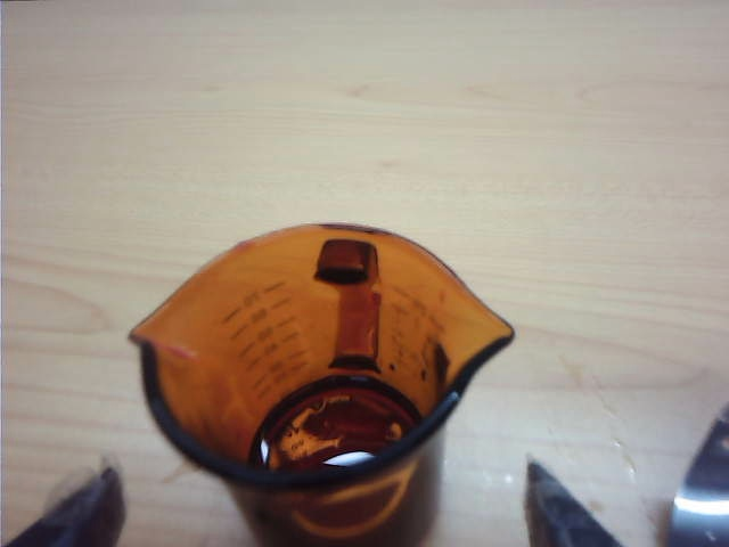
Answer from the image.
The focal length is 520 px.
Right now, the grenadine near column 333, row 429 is 48 mm from the gripper tips.
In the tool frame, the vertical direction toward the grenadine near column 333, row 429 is down.
